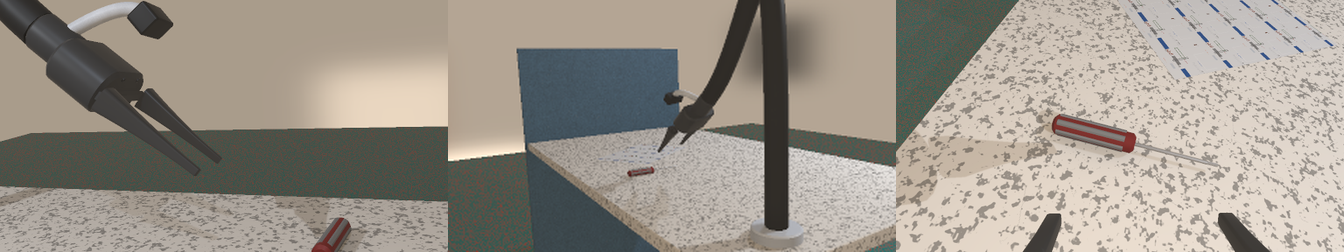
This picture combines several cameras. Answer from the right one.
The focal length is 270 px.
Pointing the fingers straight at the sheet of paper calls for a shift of 6 inches to the right and 5 inches up.
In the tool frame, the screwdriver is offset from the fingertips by 1 inch to the left, 0 inches up and 5 inches forward.
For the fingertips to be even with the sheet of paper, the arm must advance 12 inches.
